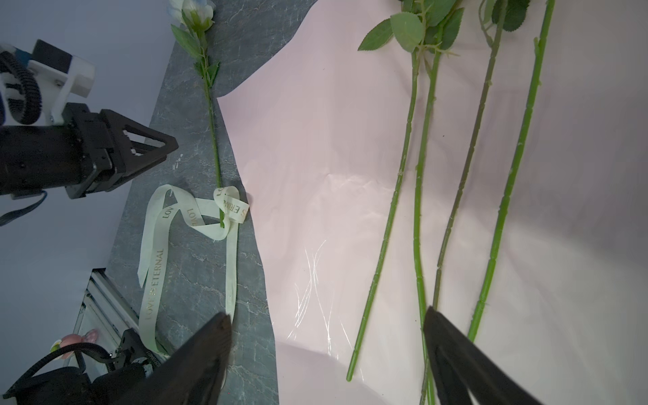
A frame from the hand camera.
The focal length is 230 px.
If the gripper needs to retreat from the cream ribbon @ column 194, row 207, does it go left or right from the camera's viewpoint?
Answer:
right
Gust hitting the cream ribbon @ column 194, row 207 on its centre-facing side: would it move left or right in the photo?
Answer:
left
